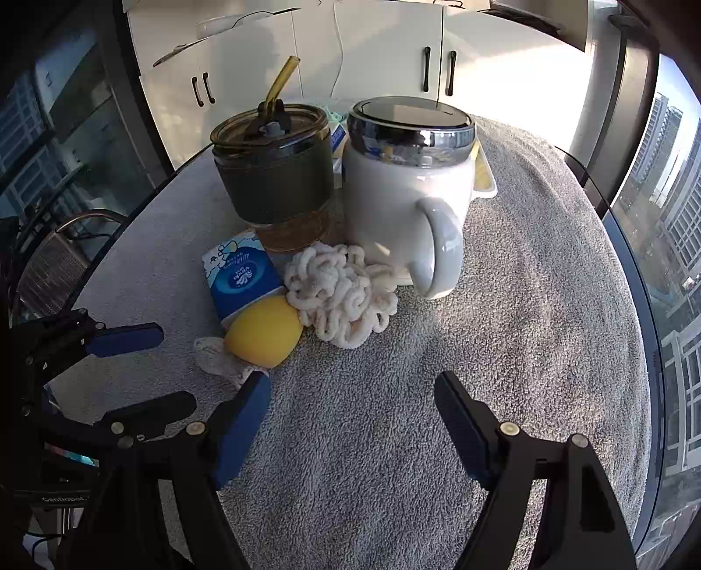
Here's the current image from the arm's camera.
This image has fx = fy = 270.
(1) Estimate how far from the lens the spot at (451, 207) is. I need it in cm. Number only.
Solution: 14.0
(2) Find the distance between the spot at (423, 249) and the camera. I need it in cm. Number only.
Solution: 16.3
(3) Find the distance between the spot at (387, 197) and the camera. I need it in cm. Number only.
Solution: 13.8
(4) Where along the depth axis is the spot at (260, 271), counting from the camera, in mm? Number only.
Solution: 182
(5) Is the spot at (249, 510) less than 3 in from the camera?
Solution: No
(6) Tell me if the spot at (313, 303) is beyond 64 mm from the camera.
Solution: Yes
